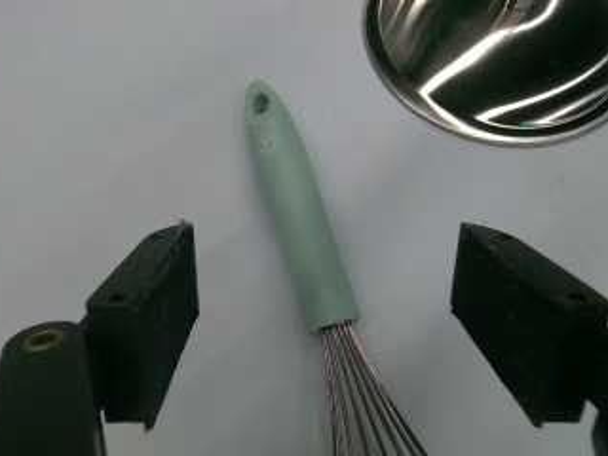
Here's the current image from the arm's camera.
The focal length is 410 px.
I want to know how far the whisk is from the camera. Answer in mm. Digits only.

157

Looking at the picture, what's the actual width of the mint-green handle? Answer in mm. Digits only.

22

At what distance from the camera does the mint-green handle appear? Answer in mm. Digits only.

178

